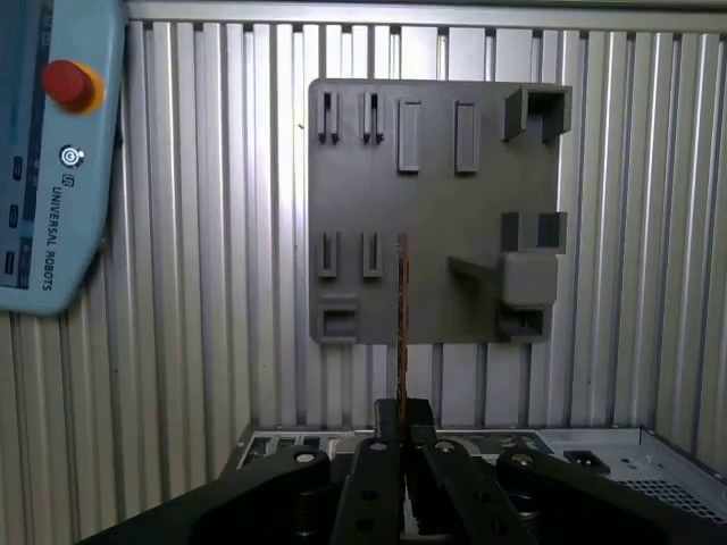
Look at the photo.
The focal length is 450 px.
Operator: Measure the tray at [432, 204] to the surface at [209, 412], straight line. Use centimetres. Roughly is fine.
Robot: 26cm
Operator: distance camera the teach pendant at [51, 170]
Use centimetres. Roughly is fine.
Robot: 33cm
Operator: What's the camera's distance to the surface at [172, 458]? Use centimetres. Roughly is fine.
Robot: 38cm
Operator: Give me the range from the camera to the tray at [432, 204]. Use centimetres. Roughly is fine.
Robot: 36cm
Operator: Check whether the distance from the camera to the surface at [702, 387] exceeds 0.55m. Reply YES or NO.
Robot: NO
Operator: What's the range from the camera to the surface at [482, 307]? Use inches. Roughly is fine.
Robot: 15in
